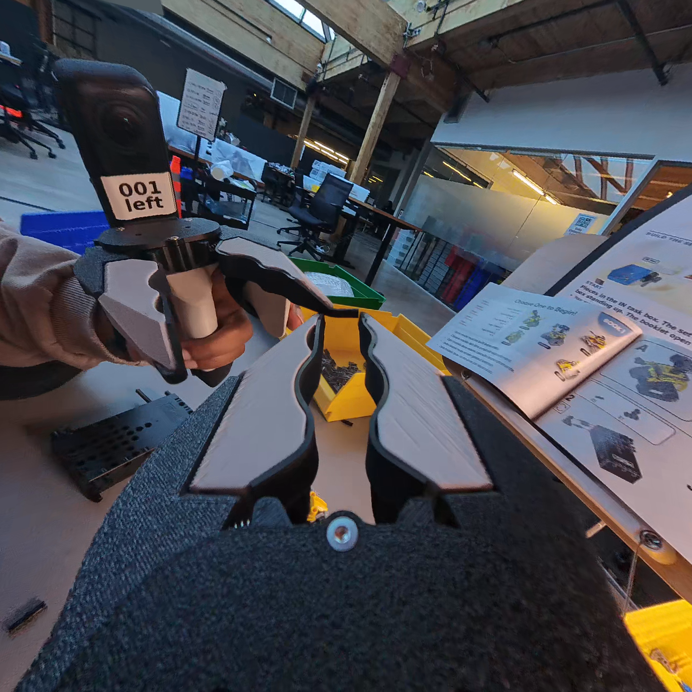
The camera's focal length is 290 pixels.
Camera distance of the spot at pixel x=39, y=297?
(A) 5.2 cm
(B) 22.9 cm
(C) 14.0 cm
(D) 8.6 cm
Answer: B
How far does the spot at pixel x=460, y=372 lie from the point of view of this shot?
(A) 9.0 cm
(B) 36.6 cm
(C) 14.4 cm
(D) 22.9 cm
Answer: B
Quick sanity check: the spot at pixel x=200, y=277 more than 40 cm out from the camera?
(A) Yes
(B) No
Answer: B
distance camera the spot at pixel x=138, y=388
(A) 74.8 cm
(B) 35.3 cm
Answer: B
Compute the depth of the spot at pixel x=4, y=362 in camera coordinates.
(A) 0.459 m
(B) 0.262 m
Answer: B
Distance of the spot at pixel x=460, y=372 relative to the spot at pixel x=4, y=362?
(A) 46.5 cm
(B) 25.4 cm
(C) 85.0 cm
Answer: A
